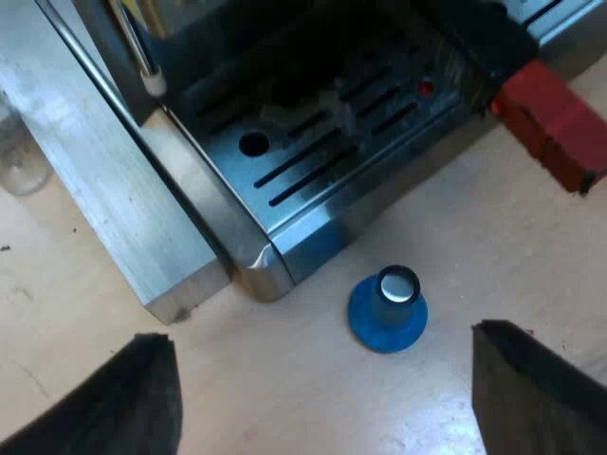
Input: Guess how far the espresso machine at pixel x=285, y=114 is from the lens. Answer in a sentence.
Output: I'd estimate 363 millimetres.
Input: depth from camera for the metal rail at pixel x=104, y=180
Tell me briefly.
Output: Somewhere near 357 millimetres.
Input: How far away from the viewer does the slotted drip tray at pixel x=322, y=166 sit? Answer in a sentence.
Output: The depth is 351 millimetres.
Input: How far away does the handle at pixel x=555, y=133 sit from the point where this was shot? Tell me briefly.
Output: Maybe 198 millimetres.
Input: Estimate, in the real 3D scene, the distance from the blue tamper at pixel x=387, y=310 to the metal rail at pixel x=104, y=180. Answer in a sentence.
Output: My estimate is 190 millimetres.
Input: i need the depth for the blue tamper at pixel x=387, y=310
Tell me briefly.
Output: 315 millimetres from the camera.
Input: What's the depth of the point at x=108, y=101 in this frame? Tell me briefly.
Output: 381 millimetres, roughly.
